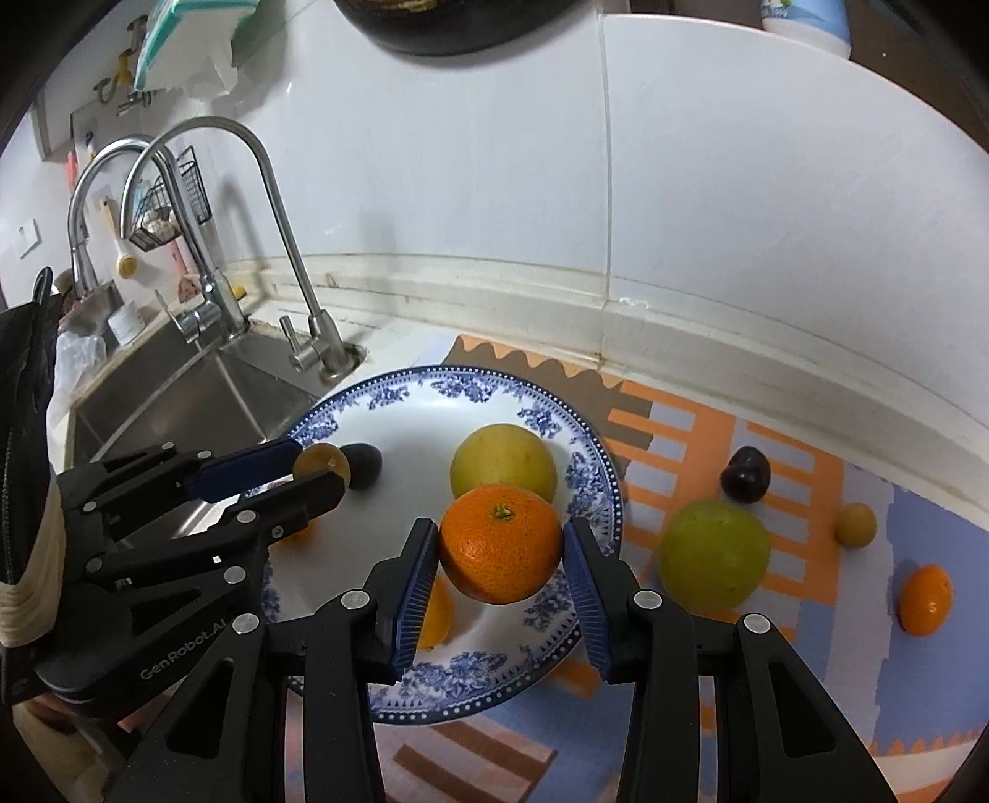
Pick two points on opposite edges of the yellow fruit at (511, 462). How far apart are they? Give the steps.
Real size ≈ 4.4 cm
Edge pixels: (453, 458), (555, 465)
Apparent size = √((555 − 453)² + (465 − 458)²) = 102 px
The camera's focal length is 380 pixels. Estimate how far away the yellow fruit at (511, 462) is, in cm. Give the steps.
Depth = focal length × real size ÷ apparent size = 380 × 4.4 ÷ 102 = 16.4 cm
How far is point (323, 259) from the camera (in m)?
0.38
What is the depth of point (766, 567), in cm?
11.7
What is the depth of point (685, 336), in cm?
22.3
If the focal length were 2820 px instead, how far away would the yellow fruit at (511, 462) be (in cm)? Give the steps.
Depth = focal length × real size ÷ apparent size = 2820 × 4.4 ÷ 102 = 121.6 cm
